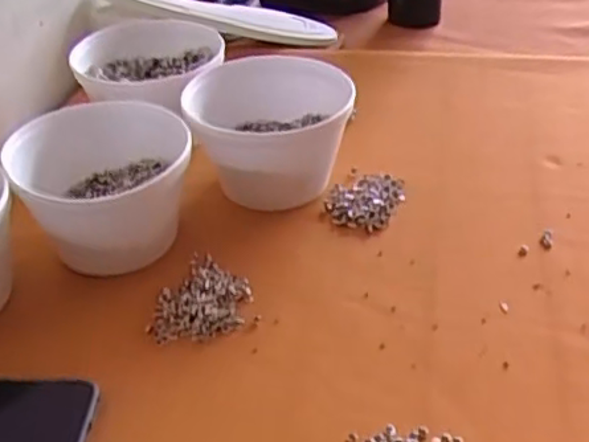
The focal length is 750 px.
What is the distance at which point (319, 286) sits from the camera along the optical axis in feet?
1.675

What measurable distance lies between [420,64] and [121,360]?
467 millimetres

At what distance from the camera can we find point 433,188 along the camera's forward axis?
603 mm

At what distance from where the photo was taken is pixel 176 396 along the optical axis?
444 millimetres

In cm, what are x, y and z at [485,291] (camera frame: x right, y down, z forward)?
(12.8, 4.8, 50.1)

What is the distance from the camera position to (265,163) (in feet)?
1.786

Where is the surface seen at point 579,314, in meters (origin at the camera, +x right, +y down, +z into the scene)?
(0.184, 0.060, 0.480)

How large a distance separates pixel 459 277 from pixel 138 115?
0.876 ft

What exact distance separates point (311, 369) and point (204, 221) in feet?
0.552

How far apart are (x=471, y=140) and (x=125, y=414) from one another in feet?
1.244

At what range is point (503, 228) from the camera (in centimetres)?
55.5

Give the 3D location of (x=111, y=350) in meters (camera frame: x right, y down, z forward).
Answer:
(-0.115, 0.081, 0.477)

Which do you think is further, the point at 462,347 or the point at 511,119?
the point at 511,119

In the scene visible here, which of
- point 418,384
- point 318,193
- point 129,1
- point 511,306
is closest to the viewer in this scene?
point 418,384

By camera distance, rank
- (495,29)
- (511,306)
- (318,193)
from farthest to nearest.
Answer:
(495,29) > (318,193) > (511,306)

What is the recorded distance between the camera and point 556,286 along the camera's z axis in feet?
1.649

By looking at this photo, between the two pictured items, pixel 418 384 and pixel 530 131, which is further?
pixel 530 131

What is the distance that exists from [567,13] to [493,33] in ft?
0.392

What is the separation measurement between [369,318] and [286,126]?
0.698ft

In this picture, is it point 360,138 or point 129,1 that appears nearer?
point 360,138

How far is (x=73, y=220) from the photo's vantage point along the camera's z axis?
482 millimetres

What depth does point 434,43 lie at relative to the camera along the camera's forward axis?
0.844 meters

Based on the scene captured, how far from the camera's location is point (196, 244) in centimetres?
55.0
